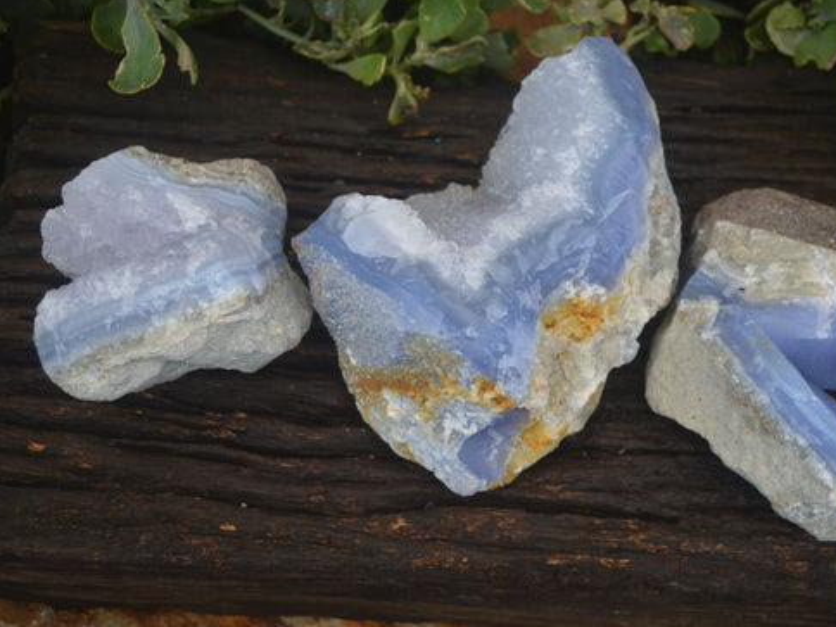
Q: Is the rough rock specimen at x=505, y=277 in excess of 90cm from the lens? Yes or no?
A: no
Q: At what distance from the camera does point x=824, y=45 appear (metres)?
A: 0.514m
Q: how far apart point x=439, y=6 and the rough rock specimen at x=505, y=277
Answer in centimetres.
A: 8.4cm
